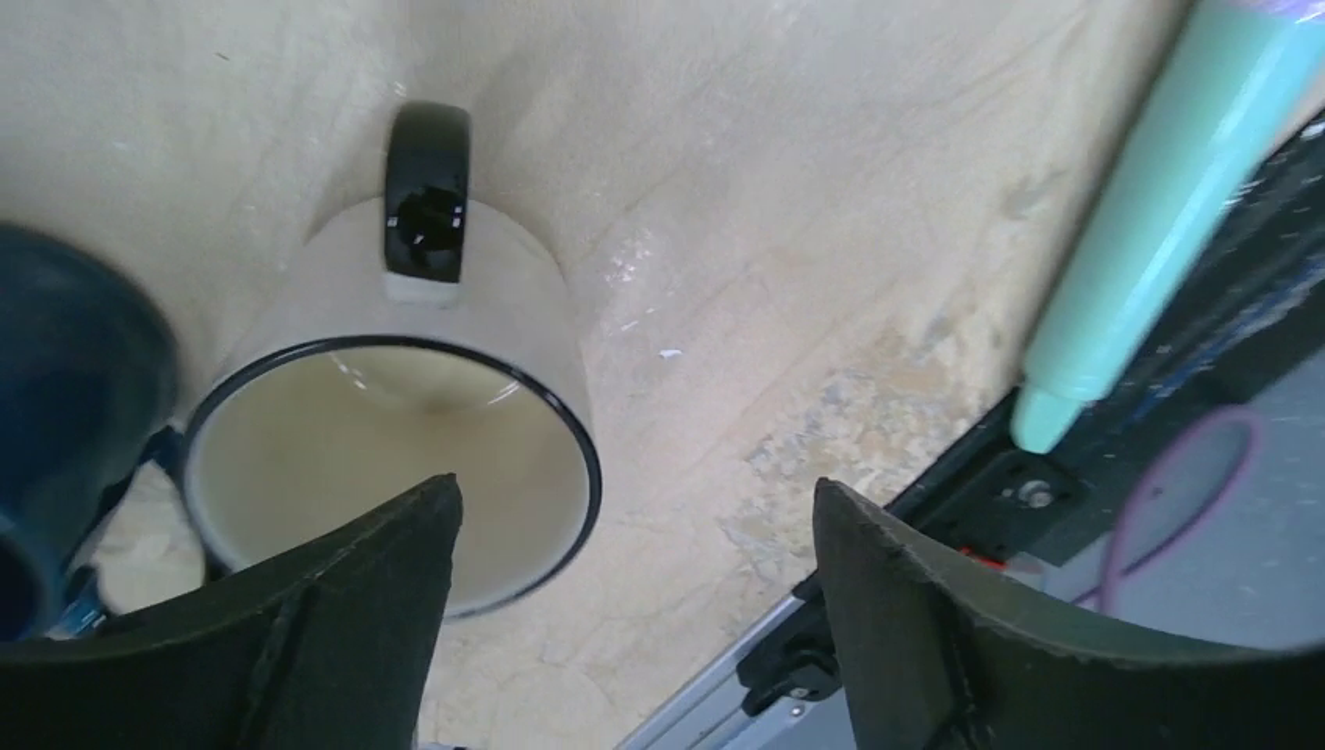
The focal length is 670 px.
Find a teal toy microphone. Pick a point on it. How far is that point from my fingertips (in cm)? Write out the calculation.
Where the fingertips would meet: at (636, 491), depth ≈ 14.8 cm
Teal toy microphone: at (1244, 63), depth ≈ 18.1 cm
Forward = object depth - fingertip depth = 18.1 - 14.8 = 3.3 cm
Right of the fingertips ≈ 16.4 cm
Down from the fingertips ≈ -11.1 cm
Distance = √(forward² + right² + down²) = √(3.3² + 16.4² + (-11.1)²) = 20.1 cm
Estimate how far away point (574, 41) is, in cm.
17.7
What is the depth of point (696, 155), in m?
0.201
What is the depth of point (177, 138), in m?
0.174
